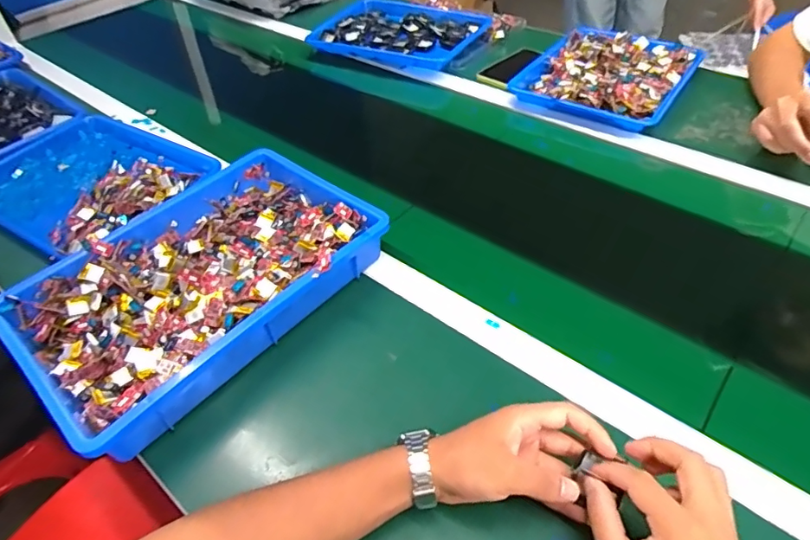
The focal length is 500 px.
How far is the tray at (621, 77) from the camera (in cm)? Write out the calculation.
Opposite edges: (507, 88), (703, 52)
Real size: about 34.8 cm
Size in pixels = sqrt((703 - 507)^2 + (88 - 52)^2) = 199 px
Distance = focal length * real size / size in pixels = 500 * 34.8 / 199 = 87.4 cm
